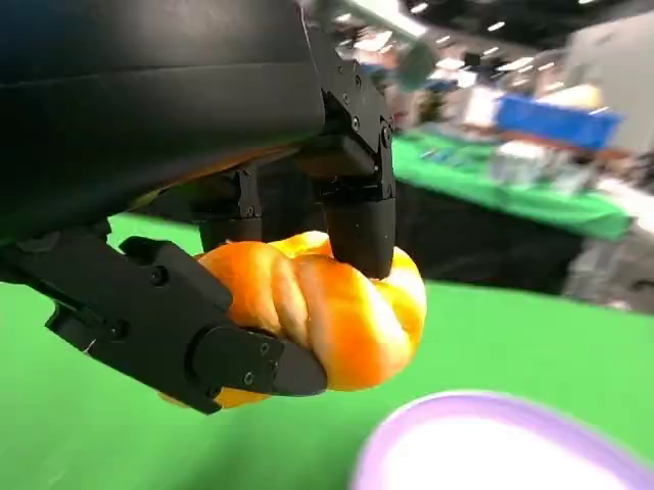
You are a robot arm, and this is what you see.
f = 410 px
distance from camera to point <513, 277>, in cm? The depth is 82.6 centimeters.
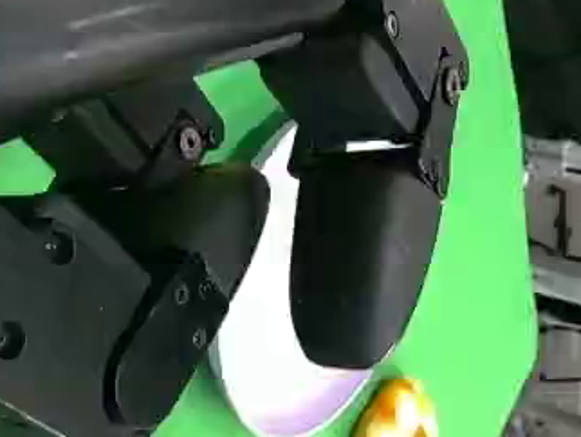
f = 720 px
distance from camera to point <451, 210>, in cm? The depth is 60.5 centimeters.
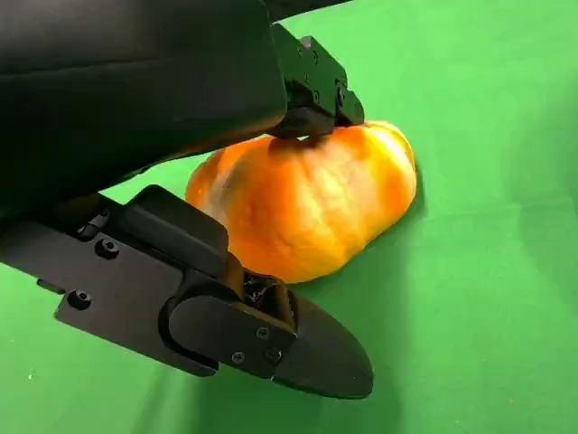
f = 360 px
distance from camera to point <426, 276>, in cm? The depth is 13.8 centimeters.
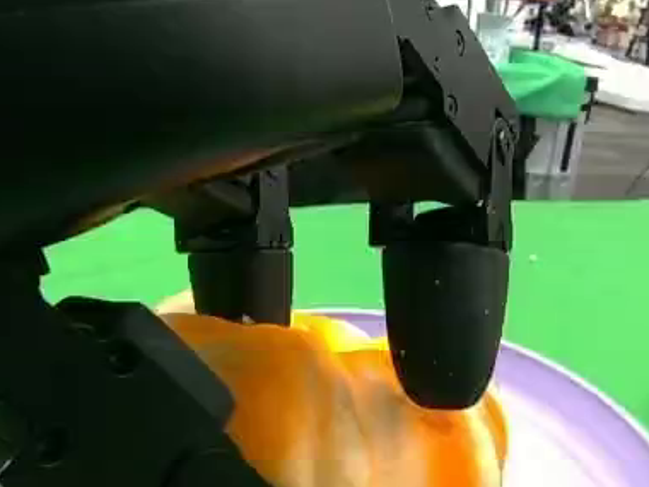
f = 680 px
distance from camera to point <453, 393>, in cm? The depth is 13.5 centimeters.
